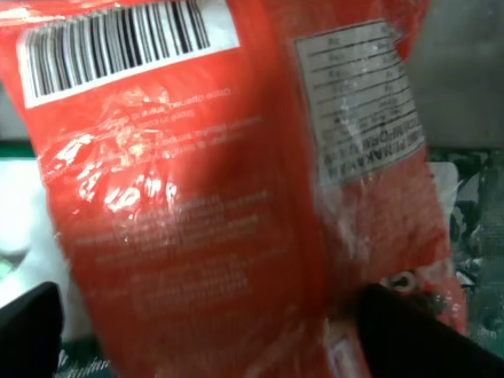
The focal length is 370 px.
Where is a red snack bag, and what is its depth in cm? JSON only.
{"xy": [212, 97], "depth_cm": 7.4}
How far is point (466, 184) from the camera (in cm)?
14.0
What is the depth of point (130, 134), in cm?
7.4
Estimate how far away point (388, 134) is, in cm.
8.2
